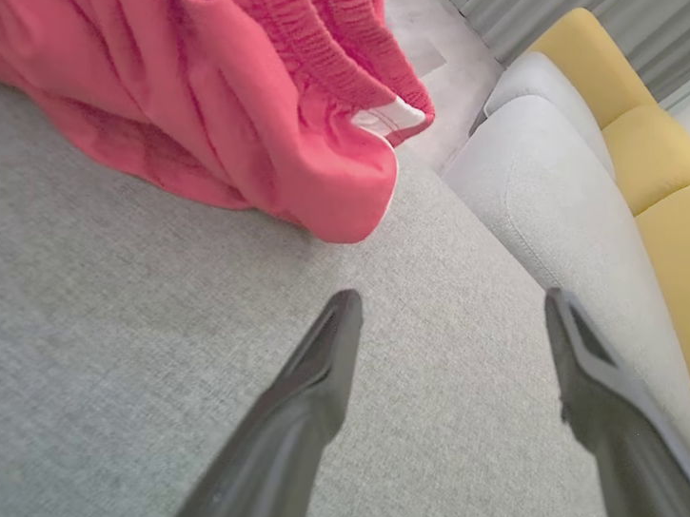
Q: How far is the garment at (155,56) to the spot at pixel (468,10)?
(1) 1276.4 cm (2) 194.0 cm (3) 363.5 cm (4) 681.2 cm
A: (3) 363.5 cm
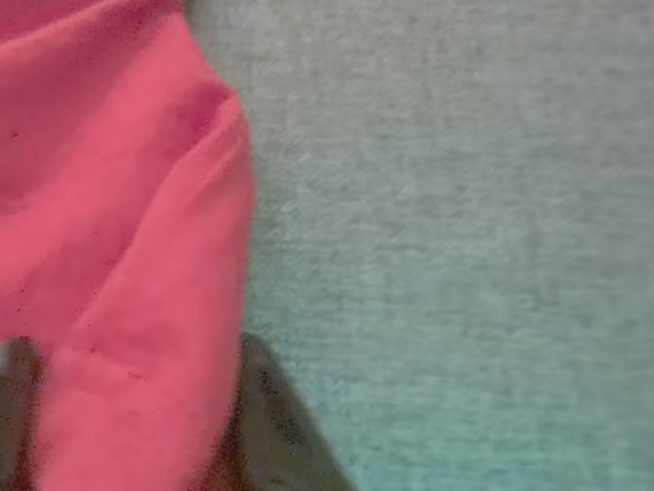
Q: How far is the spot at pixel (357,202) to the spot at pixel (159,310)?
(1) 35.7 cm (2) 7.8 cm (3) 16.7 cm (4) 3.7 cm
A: (4) 3.7 cm
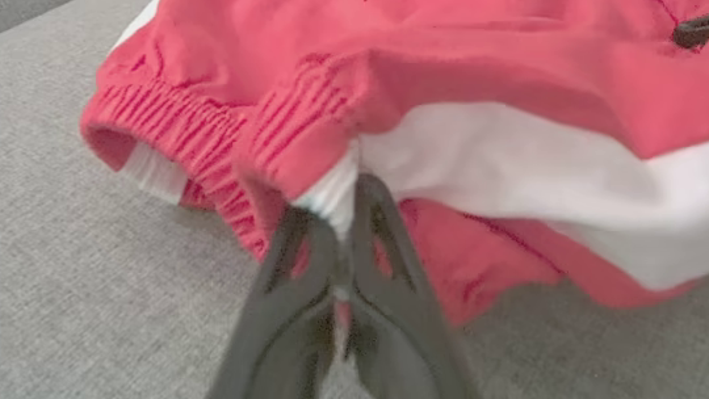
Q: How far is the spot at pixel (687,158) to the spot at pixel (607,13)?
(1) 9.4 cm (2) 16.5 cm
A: (2) 16.5 cm
